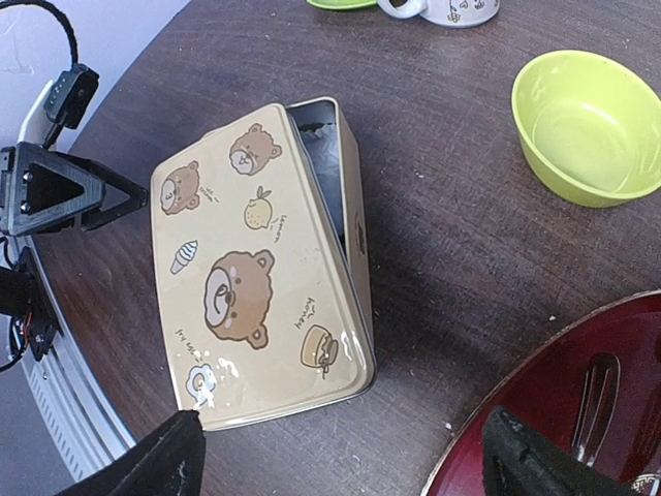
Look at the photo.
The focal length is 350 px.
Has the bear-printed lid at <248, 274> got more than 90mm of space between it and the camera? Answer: Yes
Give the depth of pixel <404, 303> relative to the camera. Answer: 216mm
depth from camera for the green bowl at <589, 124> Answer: 196mm
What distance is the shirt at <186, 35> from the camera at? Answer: I don't see the shirt anywhere in the frame.
